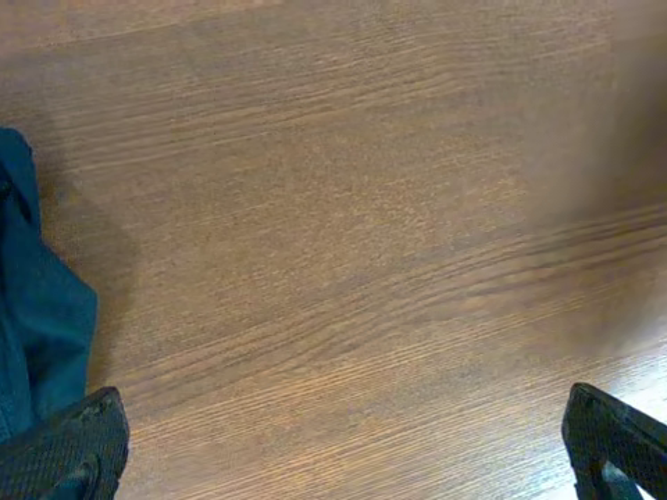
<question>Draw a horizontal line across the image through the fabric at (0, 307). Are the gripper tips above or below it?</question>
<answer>below</answer>
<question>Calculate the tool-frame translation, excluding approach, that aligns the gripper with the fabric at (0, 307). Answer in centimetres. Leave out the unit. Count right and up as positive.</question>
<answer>[-19.9, -7.0]</answer>
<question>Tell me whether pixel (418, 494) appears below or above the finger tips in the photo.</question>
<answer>below</answer>
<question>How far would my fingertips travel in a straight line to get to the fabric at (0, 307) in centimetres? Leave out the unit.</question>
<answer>25.5</answer>
